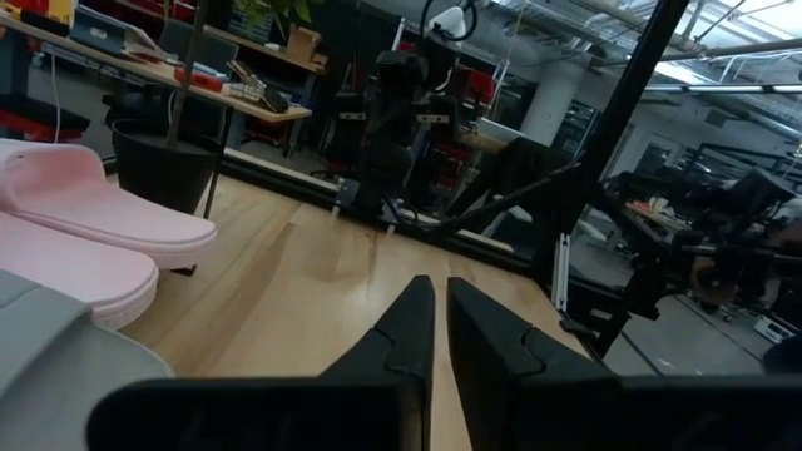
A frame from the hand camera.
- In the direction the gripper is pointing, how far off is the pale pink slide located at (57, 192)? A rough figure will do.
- 0.23 m.
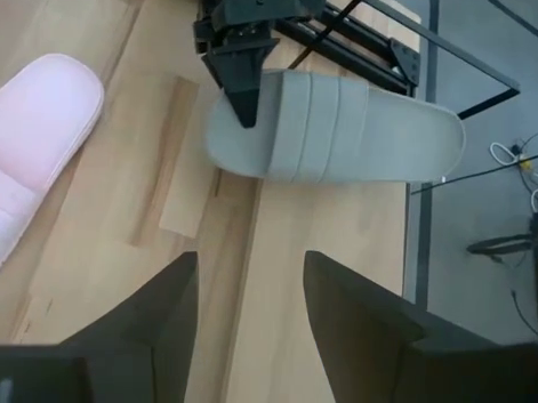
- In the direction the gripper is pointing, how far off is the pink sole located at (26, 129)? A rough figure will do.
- 0.22 m.
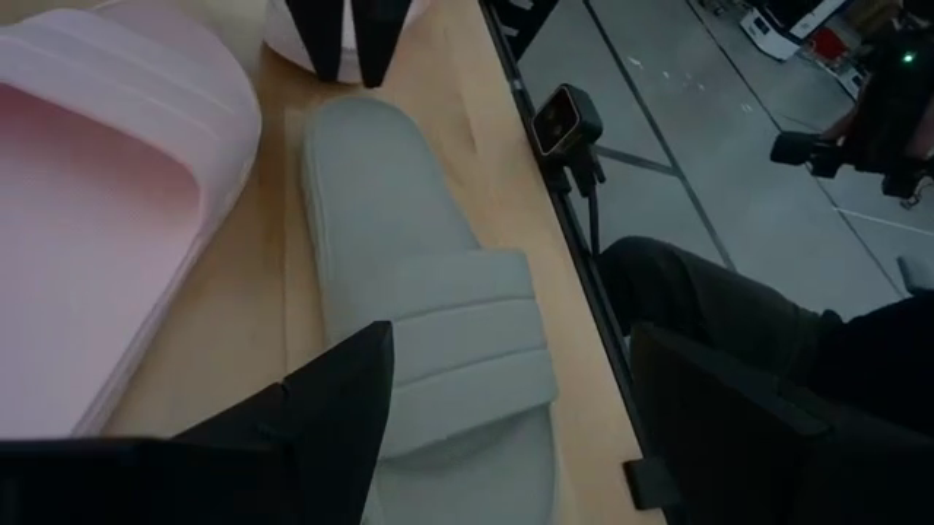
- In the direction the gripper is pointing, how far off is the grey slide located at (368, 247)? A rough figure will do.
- 0.12 m.
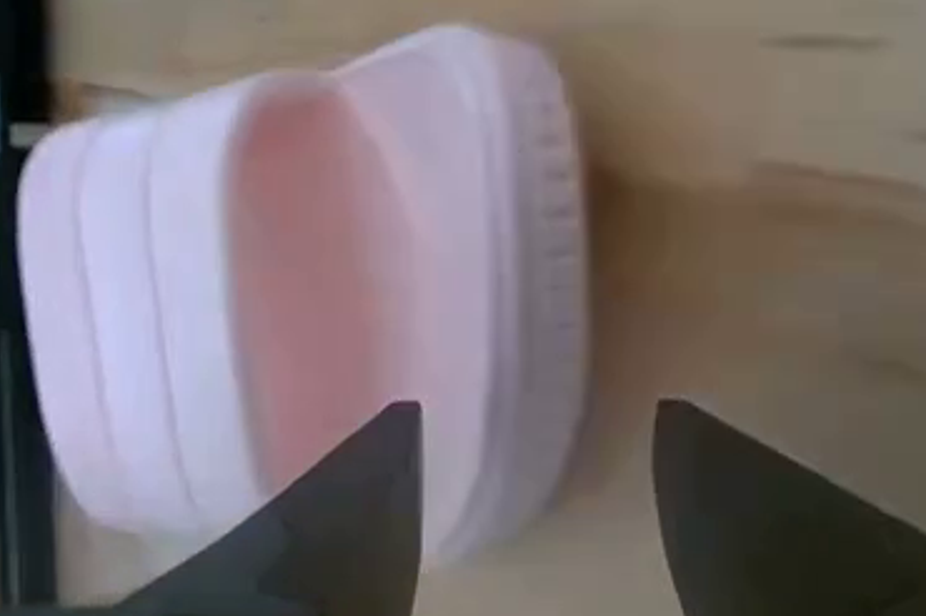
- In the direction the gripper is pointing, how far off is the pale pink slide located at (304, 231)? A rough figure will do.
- 0.04 m.
